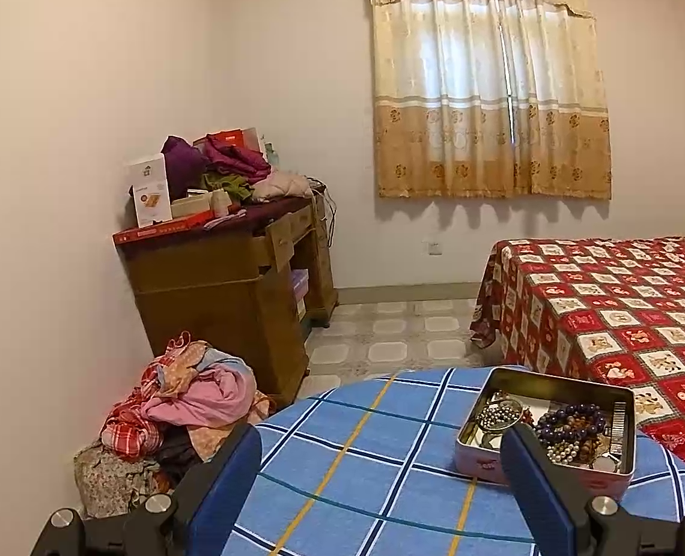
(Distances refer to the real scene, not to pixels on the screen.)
Straight-line distance, the point at <636, 537> to the point at <319, 159>: 2.31 metres.
The point at <201, 385> is at a depth of 1.17 metres.
The depth of the point at <440, 385> is 0.50 metres.
The distance between the camera and the point at <272, 352> comes out to 1.33 metres.
Between the point at <319, 159> and the point at <636, 537>, the one more in the foreground is the point at <636, 537>.
